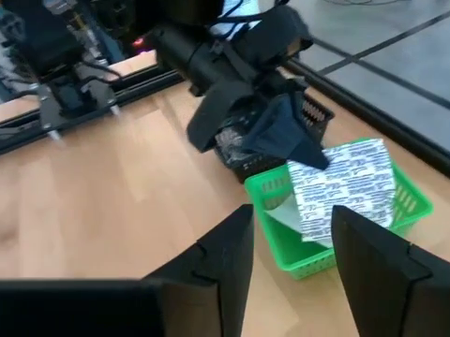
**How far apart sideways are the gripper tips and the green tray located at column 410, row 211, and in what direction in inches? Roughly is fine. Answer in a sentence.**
It's 5 inches right.

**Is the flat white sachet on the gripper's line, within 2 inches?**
No.

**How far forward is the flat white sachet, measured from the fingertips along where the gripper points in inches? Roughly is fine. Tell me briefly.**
Close to 6 inches.

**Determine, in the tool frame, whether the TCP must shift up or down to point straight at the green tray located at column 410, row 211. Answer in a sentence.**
It's down in the gripper's frame.

